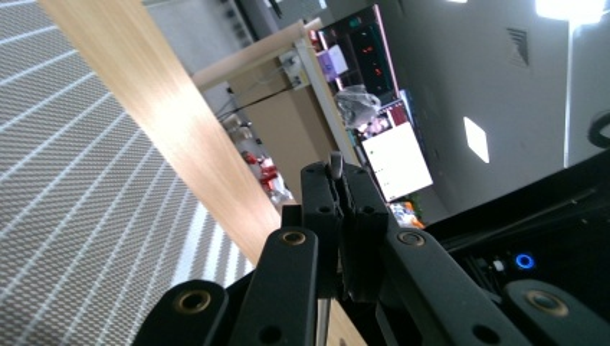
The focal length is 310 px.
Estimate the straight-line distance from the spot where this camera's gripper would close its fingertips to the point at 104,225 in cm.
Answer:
10.7

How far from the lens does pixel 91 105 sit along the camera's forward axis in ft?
0.533

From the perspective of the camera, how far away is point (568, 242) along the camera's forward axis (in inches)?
52.87

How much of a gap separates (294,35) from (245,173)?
1317mm

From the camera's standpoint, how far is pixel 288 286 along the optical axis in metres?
0.057

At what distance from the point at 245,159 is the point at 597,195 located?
190.3 cm

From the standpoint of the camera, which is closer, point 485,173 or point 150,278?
point 150,278

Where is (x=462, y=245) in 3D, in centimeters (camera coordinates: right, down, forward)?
(72.6, 33.4, 143.3)

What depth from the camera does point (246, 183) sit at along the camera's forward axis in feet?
1.066

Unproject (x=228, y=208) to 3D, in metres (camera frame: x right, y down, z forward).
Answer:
(-0.066, 0.030, 0.266)

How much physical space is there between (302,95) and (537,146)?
2.779 metres

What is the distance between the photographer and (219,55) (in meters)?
2.576

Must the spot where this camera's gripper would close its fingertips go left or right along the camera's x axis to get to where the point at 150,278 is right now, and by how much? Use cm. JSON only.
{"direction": "left", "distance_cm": 8.7}

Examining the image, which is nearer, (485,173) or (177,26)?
(177,26)

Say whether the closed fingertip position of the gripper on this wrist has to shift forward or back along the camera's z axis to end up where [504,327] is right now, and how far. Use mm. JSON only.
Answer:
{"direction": "back", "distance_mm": 65}

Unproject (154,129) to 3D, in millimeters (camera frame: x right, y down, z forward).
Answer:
(-101, -30, 209)

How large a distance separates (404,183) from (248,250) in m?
2.014

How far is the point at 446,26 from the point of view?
3.523 metres

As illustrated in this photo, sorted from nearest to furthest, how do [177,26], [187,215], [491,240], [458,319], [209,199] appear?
[458,319]
[187,215]
[209,199]
[491,240]
[177,26]

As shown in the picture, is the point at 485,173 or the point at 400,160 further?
the point at 485,173

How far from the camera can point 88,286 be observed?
125mm

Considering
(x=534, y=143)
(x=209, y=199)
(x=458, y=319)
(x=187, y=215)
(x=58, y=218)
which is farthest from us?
(x=534, y=143)

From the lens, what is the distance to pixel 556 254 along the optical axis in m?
1.338

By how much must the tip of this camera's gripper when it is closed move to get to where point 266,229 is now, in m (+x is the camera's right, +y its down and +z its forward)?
(-0.050, 0.052, 0.218)

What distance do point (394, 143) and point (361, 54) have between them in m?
0.615

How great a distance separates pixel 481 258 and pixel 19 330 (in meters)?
1.626

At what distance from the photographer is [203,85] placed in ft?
4.923
